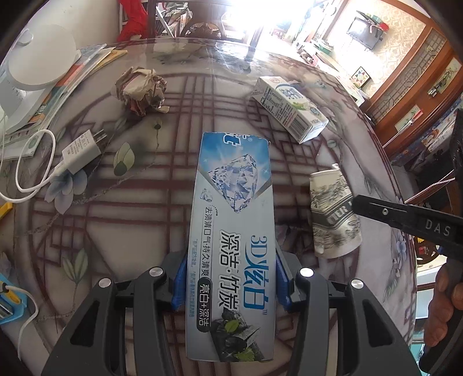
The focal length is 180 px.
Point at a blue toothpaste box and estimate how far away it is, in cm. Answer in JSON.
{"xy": [230, 289], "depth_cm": 8.1}
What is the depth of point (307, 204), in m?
0.189
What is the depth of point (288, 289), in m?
0.071
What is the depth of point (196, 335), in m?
0.069
